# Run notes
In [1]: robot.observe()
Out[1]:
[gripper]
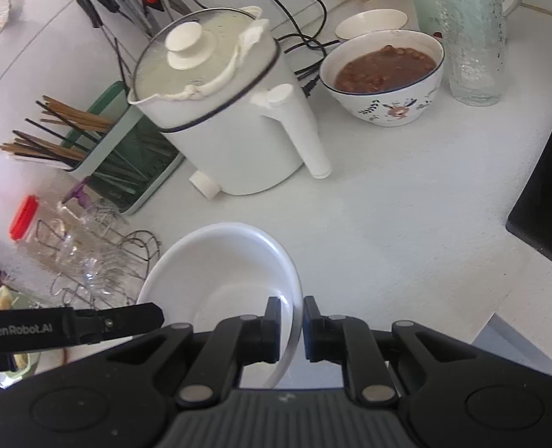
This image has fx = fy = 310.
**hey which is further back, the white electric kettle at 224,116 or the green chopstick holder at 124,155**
the green chopstick holder

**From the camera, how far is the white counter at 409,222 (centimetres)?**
27.6 cm

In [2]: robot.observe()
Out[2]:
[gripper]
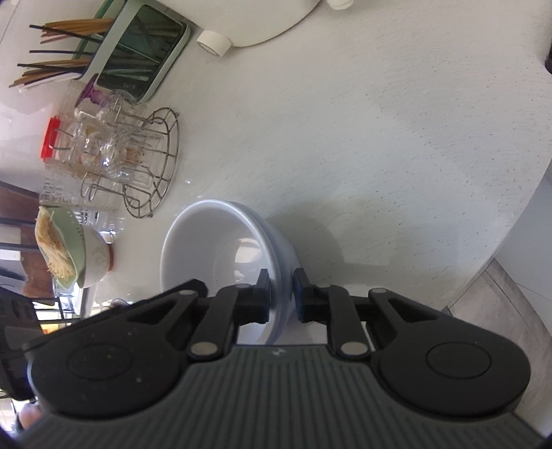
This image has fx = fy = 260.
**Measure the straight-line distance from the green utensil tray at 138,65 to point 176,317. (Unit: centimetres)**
42.2 cm

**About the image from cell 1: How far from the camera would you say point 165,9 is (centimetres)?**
35.5 cm

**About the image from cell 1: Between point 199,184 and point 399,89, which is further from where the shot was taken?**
point 199,184

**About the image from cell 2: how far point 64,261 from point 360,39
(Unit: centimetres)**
50.1 cm

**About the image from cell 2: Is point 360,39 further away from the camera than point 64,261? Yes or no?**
no

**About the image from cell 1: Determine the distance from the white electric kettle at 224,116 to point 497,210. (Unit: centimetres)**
27.5 cm

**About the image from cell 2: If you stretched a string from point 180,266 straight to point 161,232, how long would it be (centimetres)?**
14.7 cm

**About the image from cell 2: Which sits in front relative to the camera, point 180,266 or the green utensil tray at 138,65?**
point 180,266

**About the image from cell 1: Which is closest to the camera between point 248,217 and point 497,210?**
point 497,210

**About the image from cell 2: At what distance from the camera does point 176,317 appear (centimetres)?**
7.0 cm

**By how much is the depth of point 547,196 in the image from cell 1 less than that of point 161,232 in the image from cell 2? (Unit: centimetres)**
10.1 cm

